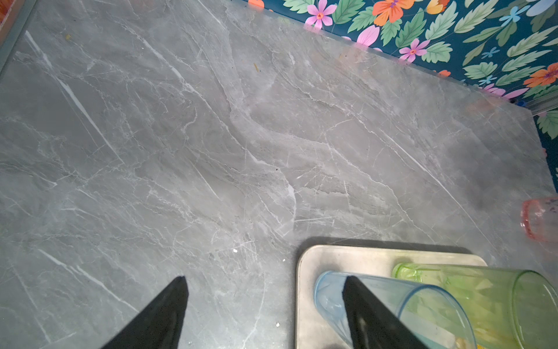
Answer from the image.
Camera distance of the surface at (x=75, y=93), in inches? ~10.0 in
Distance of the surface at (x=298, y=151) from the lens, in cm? ~32.4 cm
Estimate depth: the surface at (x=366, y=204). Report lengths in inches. ~13.2 in
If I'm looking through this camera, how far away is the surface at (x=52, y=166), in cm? ~22.9 cm
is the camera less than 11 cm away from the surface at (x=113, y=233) no
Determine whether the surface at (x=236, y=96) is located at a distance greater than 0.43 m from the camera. no
